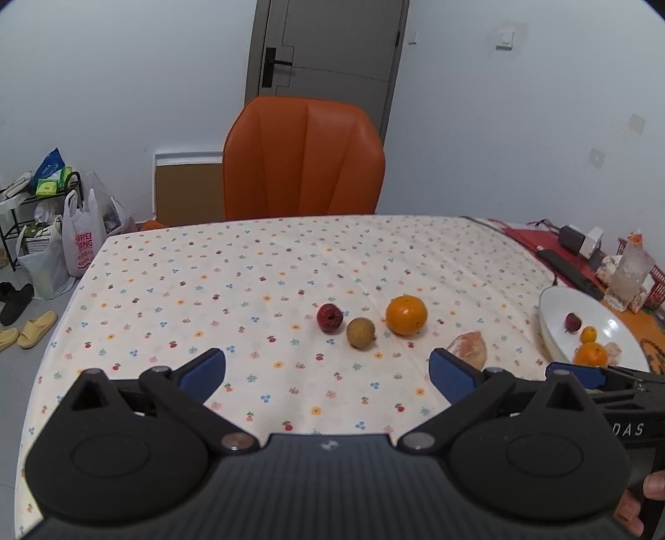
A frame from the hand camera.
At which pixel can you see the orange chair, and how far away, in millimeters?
(304, 158), 918 millimetres
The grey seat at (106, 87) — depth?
There isn't a grey seat in this view.
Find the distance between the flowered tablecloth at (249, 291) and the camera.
Approximately 318 millimetres
